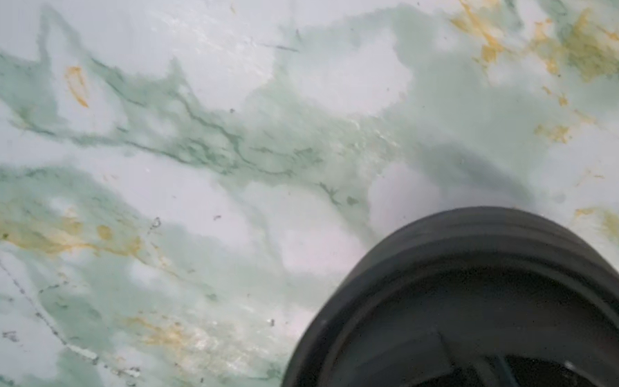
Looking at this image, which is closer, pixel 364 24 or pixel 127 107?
pixel 364 24

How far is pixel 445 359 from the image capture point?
7.0 cm

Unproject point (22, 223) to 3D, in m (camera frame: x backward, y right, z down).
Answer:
(-0.198, -0.089, 0.011)

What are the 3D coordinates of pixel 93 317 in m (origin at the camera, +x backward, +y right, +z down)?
(-0.197, -0.071, 0.042)

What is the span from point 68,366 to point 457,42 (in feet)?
0.57

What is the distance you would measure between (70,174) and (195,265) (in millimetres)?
47

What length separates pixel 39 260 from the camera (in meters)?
0.20

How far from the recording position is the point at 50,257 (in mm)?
198

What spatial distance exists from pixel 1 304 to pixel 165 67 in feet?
0.32

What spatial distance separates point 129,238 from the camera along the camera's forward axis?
0.19m

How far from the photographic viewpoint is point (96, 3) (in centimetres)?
18.3

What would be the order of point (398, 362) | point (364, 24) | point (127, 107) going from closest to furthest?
point (398, 362) → point (364, 24) → point (127, 107)

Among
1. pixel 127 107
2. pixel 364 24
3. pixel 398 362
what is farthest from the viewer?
pixel 127 107

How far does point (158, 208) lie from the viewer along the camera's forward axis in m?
0.19

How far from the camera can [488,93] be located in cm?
15.3

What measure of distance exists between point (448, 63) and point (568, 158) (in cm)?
5.3

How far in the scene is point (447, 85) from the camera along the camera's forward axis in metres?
0.16

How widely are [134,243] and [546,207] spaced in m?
0.14

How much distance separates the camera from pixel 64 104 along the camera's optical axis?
7.47 inches

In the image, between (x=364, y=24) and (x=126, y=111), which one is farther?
(x=126, y=111)

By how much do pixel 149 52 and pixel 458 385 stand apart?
0.15m

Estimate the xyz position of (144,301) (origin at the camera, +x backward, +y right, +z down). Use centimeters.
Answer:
(-19.2, -5.4, 3.7)
